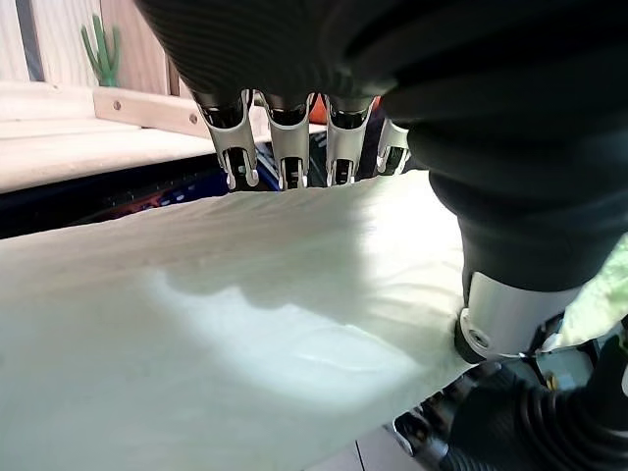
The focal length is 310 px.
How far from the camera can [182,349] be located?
0.298ft

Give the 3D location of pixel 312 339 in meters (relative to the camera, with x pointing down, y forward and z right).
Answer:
(0.027, 0.099, -0.002)

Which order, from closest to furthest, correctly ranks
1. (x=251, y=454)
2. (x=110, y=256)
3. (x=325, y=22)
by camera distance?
(x=325, y=22), (x=251, y=454), (x=110, y=256)

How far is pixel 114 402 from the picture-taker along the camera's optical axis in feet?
0.26

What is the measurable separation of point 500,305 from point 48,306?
127 millimetres

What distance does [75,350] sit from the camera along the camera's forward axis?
8.5 cm

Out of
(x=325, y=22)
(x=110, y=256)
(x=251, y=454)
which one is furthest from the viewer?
(x=110, y=256)

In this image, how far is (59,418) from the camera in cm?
7.5

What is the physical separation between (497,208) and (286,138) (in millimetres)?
112

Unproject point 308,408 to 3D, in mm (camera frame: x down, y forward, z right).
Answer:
(43, 86, -3)

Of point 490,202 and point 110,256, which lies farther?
point 110,256

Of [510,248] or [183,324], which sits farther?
[183,324]

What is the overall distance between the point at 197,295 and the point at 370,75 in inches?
3.24

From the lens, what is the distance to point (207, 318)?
98 millimetres

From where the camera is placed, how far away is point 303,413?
8.5 centimetres

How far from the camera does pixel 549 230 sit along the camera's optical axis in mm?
54

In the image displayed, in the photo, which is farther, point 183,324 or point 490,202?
point 183,324

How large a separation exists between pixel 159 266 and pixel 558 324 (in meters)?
0.12

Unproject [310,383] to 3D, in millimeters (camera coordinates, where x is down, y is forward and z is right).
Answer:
(38, 90, -3)

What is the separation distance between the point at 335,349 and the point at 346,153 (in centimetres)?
9.3

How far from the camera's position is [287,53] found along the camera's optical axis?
0.182ft

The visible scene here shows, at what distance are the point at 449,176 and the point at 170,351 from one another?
87 millimetres

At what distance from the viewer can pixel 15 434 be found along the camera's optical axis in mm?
70
